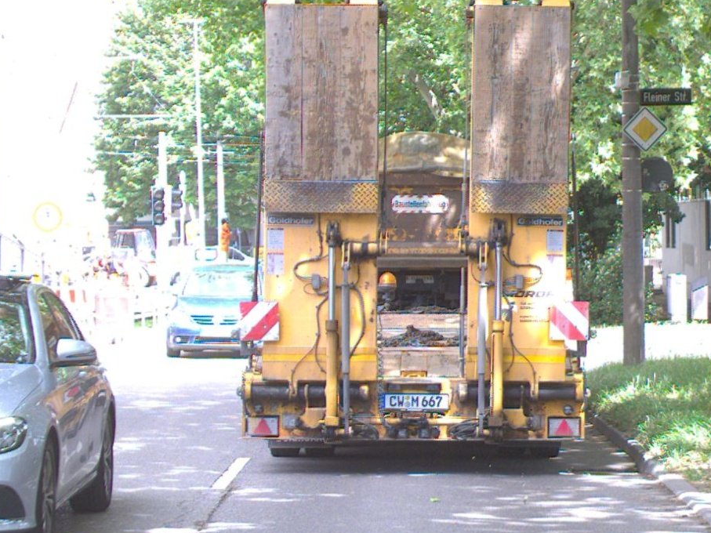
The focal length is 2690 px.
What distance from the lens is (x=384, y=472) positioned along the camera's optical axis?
2085 centimetres

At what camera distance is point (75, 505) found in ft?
46.5

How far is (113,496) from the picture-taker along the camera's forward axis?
17038 millimetres

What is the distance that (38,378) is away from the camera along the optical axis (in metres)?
14.9

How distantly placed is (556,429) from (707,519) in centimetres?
261

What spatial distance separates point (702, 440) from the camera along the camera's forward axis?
20.4 metres

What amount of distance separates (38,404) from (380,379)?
545 cm

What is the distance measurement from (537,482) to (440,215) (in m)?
10.7

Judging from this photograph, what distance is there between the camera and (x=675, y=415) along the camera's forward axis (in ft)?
75.8

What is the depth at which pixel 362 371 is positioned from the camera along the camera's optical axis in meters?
19.3

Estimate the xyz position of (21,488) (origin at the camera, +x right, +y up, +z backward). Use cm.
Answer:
(-171, -113, -1381)

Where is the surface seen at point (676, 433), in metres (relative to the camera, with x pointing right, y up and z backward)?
(2.61, -1.35, -21.72)

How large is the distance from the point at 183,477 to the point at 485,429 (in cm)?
231

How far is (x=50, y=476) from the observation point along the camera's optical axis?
13977 mm

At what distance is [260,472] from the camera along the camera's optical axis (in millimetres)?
20845

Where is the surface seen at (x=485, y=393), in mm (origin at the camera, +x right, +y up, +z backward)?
(941, -909, -19432)

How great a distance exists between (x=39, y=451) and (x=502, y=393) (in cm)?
610
